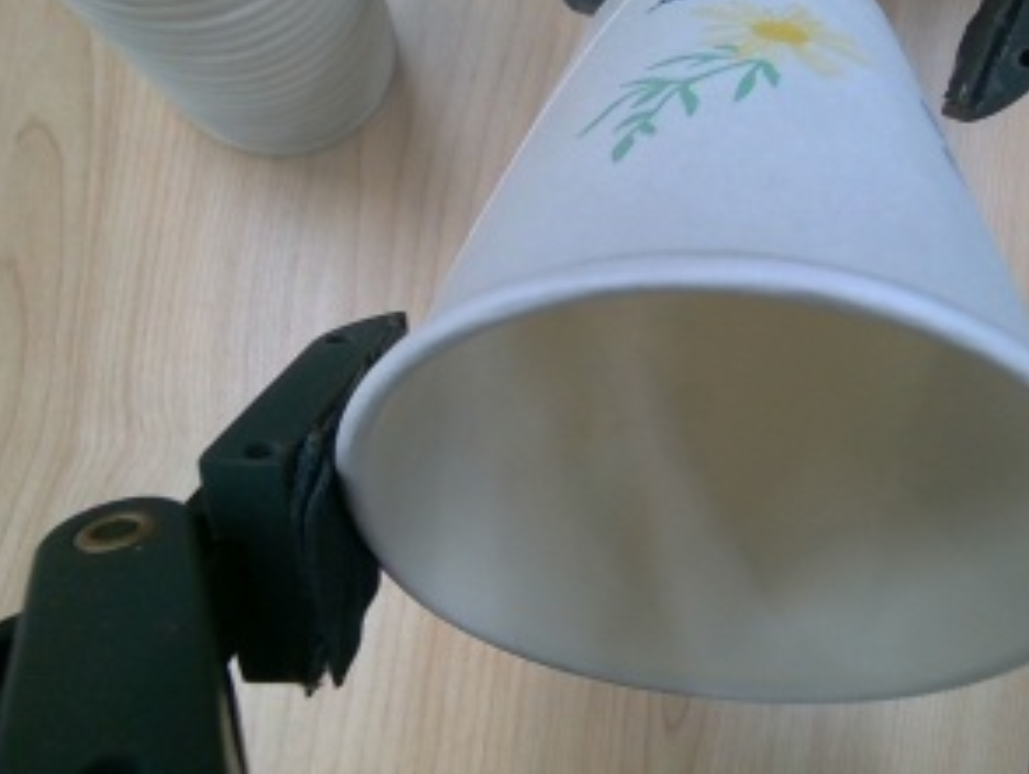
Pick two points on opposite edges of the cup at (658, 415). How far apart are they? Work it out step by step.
Actual size: about 6.8 cm
Endpoints: (386, 567), (986, 233)
Size in pixels = sqrt((986 - 386)^2 + (567 - 233)^2) = 687 px
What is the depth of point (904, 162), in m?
0.063
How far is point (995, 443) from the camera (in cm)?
7.8
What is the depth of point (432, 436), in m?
0.085
